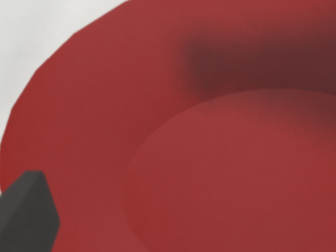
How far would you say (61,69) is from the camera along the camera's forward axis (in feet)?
0.515

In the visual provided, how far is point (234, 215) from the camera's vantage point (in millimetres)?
218

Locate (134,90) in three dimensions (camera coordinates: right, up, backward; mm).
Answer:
(-13, 15, -165)

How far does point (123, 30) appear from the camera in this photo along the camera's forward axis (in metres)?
0.144

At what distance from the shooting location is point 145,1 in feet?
0.444

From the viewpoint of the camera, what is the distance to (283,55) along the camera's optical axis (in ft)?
0.488

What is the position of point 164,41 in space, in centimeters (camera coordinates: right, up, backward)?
(-0.1, 3.1, -14.7)

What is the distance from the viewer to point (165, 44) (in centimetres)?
14.8

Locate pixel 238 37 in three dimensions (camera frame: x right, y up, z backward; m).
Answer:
(0.026, 0.032, -0.144)

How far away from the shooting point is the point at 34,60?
0.173m

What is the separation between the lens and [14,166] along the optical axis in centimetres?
19.2

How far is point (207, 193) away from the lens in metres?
0.209
